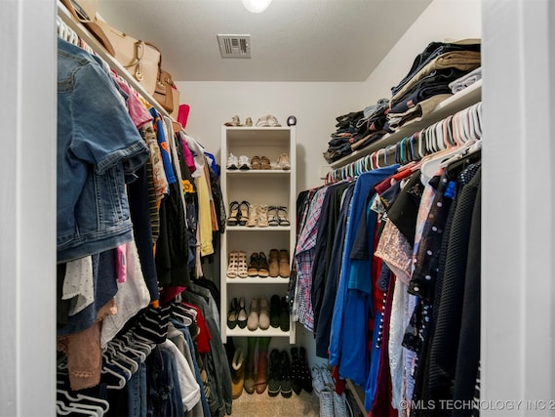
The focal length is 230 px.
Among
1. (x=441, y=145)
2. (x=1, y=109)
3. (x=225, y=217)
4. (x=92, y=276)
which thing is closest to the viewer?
(x=1, y=109)

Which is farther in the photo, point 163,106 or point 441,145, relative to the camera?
point 163,106

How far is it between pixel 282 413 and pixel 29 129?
1.65 m

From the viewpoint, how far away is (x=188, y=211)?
95cm

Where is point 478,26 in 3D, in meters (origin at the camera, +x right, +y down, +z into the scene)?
(0.71, -0.64, 0.86)

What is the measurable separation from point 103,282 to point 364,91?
1.85m

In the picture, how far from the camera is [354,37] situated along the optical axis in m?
1.28

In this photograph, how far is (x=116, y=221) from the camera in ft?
1.41

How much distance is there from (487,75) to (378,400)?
821mm

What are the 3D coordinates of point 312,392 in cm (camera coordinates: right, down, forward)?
(21, 114, 146)

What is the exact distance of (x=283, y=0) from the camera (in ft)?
3.42

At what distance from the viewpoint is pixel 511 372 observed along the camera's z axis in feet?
0.88

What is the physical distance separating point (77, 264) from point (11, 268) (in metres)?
0.20

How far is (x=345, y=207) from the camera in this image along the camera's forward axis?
0.91 meters

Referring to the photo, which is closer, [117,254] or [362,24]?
[117,254]

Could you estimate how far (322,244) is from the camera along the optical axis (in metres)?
1.05

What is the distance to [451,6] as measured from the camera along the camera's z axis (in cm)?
97

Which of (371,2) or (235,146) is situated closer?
(371,2)

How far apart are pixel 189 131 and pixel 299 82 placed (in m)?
0.88

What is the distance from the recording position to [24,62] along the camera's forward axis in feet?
0.78

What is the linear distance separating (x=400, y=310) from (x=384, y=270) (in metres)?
0.11

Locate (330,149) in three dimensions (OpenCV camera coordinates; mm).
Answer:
(344, -389, 1568)

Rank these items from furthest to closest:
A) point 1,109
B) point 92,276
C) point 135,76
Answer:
point 135,76
point 92,276
point 1,109
